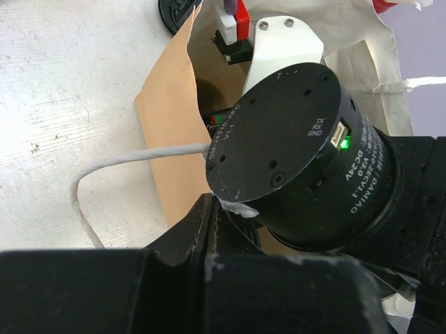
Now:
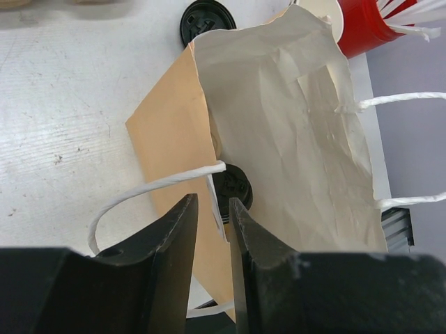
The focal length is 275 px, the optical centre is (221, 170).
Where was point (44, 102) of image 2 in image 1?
[15, 87]
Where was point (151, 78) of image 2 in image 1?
[130, 59]
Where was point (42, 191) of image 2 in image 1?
[20, 182]
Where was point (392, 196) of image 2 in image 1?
hidden
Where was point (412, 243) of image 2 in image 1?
hidden
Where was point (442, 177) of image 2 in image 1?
hidden
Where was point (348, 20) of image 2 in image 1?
out of view
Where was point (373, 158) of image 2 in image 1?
hidden
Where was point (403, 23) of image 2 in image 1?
out of view
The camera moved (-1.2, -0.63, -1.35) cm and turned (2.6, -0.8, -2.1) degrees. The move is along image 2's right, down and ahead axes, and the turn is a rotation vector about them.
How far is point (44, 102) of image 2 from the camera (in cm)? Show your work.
In image 1: (15, 87)
Lens distortion: small
Without the rotation = (15, 87) rotated by (-2.6, 0.8, 2.1) degrees = (26, 94)
Parallax in x = 26 - 44 = -18 px
Pixels from centre = 26 - 221 = -195 px
Depth = (focal length * move right - pixels from centre * move ahead) / parallax = (275 * (-1.2) - (-195) * (-1.35)) / (-18) = (-330 - 263.25) / (-18) = -593.25 / (-18) = 33.0 cm
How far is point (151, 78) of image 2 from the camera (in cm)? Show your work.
In image 1: (130, 59)
Lens distortion: small
Without the rotation = (130, 59) rotated by (-2.6, 0.8, 2.1) degrees = (140, 71)
Parallax in x = 140 - 151 = -11 px
Pixels from centre = 140 - 221 = -81 px
Depth = (focal length * move right - pixels from centre * move ahead) / parallax = (275 * (-1.2) - (-81) * (-1.35)) / (-11) = (-330 - 109.35) / (-11) = -439.35 / (-11) = 39.9 cm
